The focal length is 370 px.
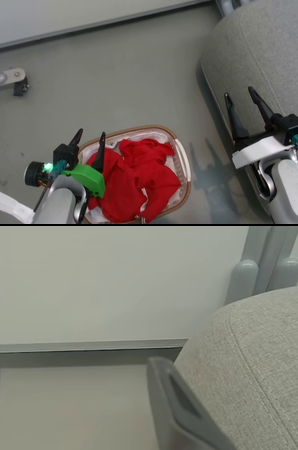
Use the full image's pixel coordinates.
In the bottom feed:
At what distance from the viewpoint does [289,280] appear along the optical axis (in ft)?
2.197

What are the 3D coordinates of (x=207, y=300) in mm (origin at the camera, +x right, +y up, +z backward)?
(96, 63, -677)

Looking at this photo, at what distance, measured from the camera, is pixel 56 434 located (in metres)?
0.613

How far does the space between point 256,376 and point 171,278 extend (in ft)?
1.190

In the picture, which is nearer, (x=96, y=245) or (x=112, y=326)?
(x=96, y=245)

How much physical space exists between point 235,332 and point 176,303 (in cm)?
33.3

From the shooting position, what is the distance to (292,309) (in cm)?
34.2

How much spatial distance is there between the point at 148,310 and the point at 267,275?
196 mm

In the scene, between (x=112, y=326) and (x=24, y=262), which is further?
(x=112, y=326)

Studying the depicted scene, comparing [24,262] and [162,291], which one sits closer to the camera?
[24,262]

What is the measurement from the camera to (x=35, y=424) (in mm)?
622

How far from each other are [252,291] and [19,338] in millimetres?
409

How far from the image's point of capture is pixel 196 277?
0.644 meters

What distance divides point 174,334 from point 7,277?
318 millimetres

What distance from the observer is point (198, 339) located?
1.239 ft

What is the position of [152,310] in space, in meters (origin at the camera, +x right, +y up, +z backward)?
(0.005, 0.047, -0.669)

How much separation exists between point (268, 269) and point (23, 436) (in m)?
0.488

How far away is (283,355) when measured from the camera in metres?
0.300

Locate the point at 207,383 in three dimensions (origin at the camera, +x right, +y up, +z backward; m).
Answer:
(0.047, -0.038, -0.329)

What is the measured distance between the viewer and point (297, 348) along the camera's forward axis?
0.302m

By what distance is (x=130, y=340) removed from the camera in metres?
0.702
